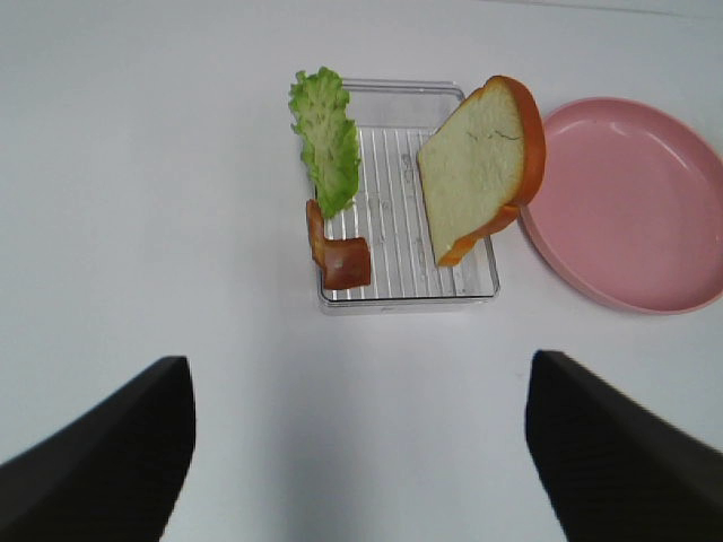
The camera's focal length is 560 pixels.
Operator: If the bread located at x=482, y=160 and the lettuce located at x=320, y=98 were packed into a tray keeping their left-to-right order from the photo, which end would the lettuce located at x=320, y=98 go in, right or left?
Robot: left
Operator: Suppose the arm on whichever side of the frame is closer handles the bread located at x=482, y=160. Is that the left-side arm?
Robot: no
